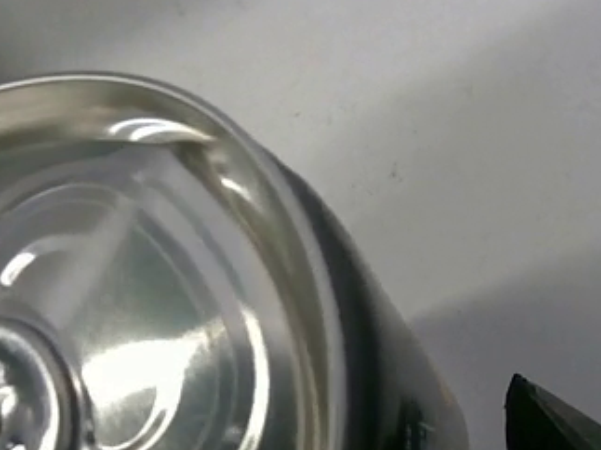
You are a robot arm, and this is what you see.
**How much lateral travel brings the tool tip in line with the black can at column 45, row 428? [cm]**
2.9 cm left

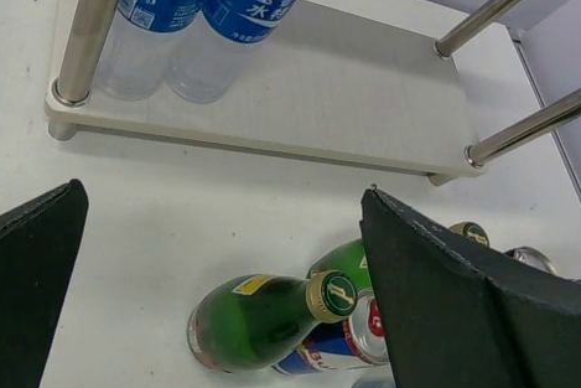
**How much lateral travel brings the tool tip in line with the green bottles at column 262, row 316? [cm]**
1.9 cm right

